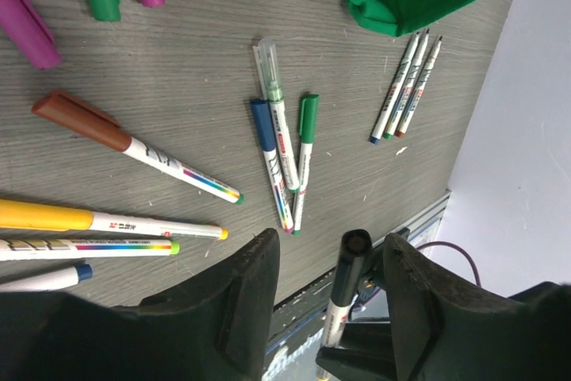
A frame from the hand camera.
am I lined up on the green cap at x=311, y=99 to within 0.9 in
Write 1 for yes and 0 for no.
0
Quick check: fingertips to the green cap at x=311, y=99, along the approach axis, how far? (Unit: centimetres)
about 15.6 cm
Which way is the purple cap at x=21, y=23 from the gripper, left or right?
left
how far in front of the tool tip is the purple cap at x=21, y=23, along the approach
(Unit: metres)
about 0.052 m
